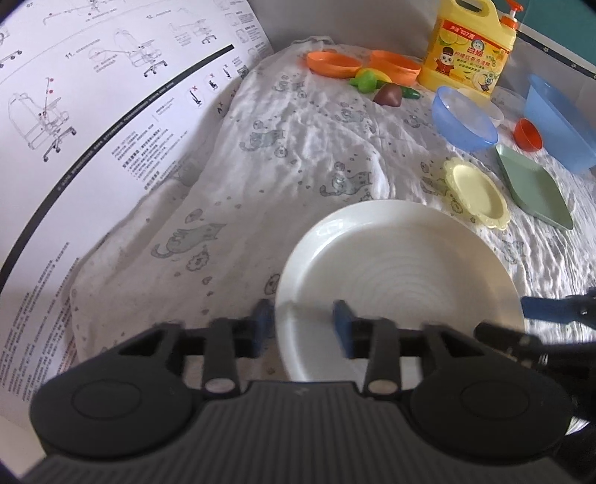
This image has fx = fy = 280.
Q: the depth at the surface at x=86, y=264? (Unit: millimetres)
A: 180 millimetres
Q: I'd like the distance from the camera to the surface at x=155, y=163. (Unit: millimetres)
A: 253 millimetres
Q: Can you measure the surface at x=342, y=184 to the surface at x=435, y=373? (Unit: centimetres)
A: 20.6 centimetres
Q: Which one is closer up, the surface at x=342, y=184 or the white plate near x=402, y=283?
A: the white plate near x=402, y=283
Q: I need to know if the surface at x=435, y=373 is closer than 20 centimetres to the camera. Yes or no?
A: yes
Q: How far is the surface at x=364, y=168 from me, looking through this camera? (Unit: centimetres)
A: 26.1 centimetres
